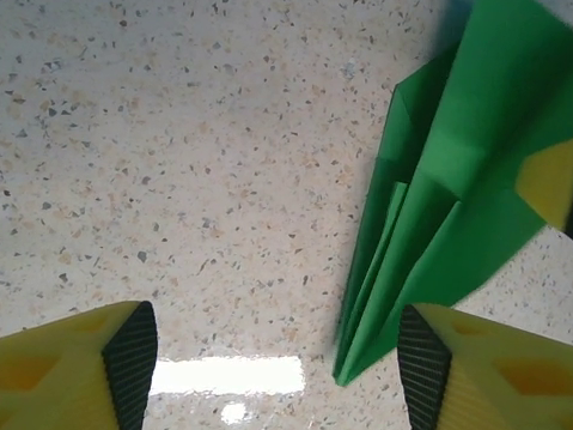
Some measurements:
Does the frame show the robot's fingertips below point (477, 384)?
No.
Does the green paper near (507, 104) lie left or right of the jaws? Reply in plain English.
Measured against the claw, the green paper near (507, 104) lies right.
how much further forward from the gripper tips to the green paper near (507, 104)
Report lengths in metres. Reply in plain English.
To be level with the green paper near (507, 104), the gripper must still advance 0.152 metres.
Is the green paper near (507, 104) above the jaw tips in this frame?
Yes.
